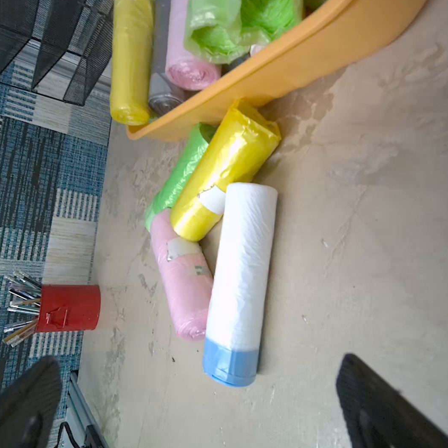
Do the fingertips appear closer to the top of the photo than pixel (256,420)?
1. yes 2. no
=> 1
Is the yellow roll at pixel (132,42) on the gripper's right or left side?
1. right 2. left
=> 2
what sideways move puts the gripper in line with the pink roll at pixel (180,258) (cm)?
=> Left by 1.8cm
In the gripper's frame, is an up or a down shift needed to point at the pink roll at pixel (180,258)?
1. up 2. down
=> 2
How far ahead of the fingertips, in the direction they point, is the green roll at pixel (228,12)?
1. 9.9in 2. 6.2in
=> 2
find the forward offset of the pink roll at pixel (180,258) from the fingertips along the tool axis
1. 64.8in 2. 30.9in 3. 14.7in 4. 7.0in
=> 4
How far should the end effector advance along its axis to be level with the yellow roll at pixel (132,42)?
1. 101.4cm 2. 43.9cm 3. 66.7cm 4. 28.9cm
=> 4
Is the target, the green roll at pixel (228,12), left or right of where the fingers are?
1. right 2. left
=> 1
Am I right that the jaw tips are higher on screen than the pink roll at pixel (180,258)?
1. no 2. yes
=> 1
